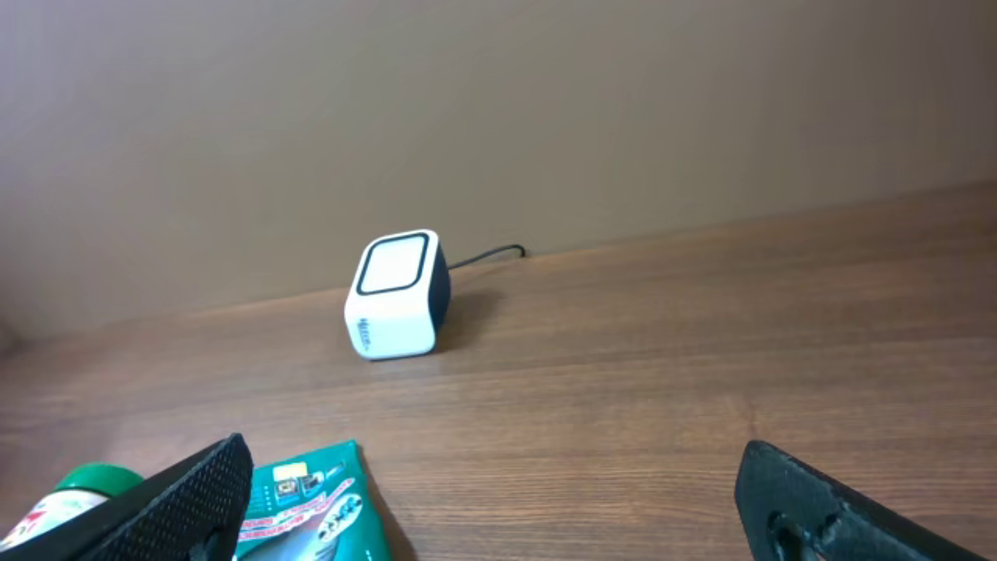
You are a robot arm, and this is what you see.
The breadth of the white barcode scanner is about 10.4 centimetres.
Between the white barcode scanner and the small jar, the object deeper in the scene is the white barcode scanner.
